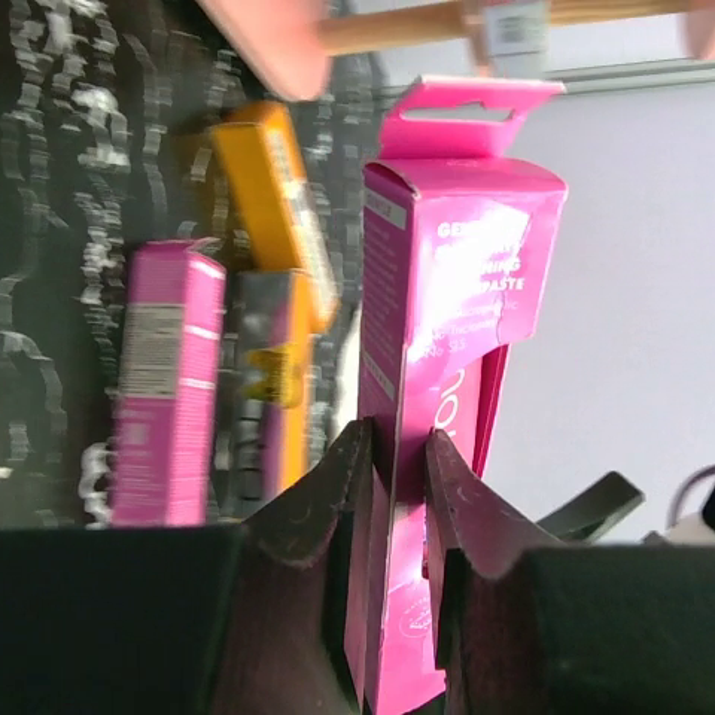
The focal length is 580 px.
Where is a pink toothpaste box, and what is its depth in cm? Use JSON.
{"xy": [178, 283], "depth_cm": 32.8}
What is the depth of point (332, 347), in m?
0.655
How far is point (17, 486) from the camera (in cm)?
25.9
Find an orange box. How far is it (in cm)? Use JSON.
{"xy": [256, 148], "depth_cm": 41.5}
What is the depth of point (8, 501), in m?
0.255
